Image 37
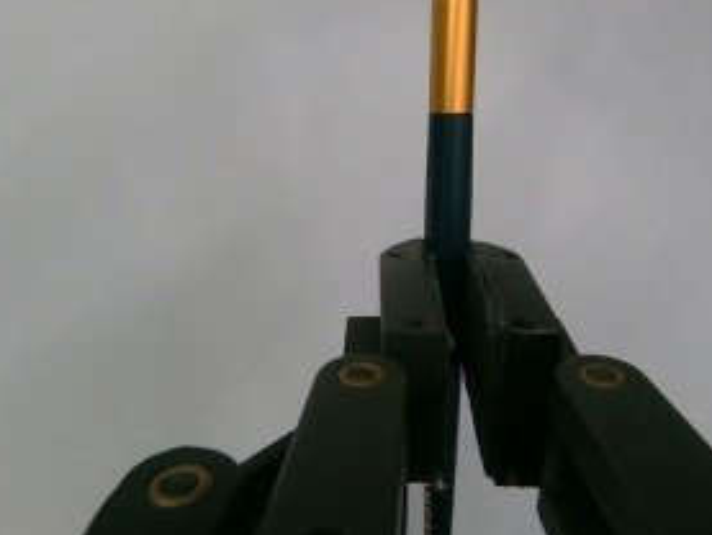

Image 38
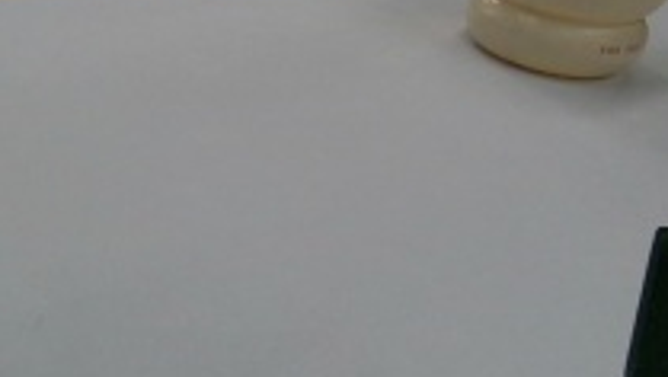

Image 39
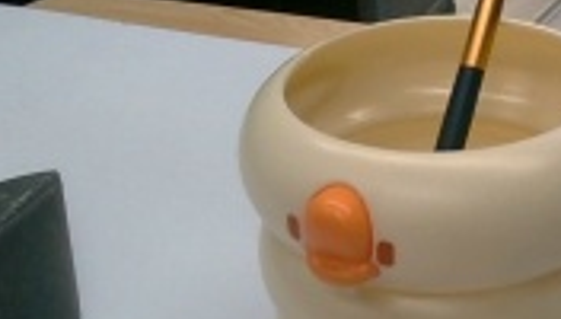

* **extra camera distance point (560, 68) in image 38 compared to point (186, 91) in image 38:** 8.9 centimetres
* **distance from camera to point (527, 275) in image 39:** 14.6 centimetres
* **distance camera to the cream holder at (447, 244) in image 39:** 13.9 centimetres
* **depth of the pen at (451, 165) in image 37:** 8.1 centimetres
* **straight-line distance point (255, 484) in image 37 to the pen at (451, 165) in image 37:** 5.0 centimetres
